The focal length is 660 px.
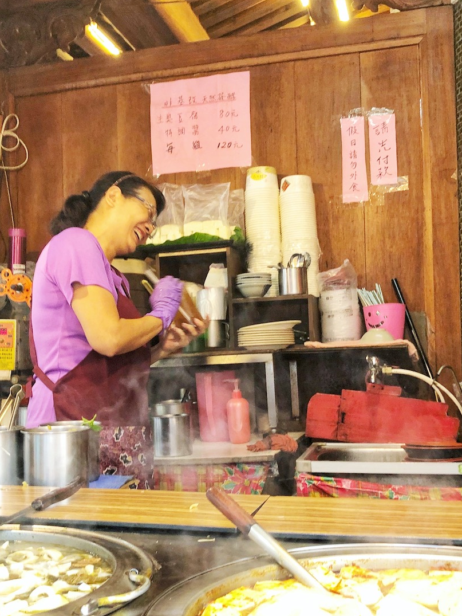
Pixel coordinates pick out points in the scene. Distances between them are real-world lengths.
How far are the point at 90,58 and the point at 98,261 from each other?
1.59 metres

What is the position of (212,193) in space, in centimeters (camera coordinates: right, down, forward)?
(-10, -59, 349)

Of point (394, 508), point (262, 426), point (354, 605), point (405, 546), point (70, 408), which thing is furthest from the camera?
point (262, 426)

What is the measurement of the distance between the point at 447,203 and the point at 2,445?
238 cm

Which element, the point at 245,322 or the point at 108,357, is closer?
the point at 108,357

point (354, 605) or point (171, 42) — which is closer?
point (354, 605)

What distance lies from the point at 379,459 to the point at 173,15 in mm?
2503

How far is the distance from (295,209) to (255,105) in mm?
627

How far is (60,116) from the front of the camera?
12.1ft

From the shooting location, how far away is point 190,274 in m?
3.38

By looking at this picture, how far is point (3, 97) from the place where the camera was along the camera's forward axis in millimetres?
3705

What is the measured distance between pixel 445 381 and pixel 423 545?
224cm

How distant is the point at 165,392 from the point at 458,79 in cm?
205

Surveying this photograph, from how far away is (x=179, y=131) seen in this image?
3.60 metres

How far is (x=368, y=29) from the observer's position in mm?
3329

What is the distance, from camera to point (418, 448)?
2343mm

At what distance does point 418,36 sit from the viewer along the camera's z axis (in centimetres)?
325

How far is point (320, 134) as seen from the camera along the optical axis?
3.43 m

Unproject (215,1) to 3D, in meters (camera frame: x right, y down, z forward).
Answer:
(-0.08, -1.56, 3.48)

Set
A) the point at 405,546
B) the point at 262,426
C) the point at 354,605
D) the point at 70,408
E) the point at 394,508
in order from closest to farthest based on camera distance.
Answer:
the point at 354,605
the point at 405,546
the point at 394,508
the point at 70,408
the point at 262,426

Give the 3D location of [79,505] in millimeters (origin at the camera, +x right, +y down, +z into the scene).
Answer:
(-313, 408, 1348)

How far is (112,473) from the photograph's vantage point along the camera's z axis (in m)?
2.19
